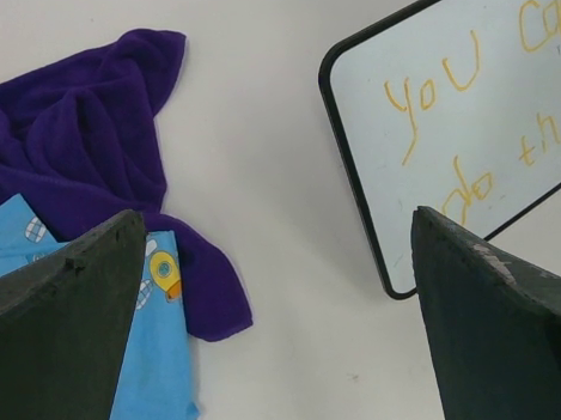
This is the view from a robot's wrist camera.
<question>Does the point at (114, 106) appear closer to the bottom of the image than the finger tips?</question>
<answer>No.</answer>
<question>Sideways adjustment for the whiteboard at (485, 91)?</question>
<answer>Maybe 14.1 cm to the right.</answer>
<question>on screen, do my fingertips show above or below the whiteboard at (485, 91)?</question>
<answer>The fingertips appear below the whiteboard at (485, 91) in the camera image.</answer>
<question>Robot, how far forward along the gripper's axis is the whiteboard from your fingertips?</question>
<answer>17.7 cm ahead.</answer>
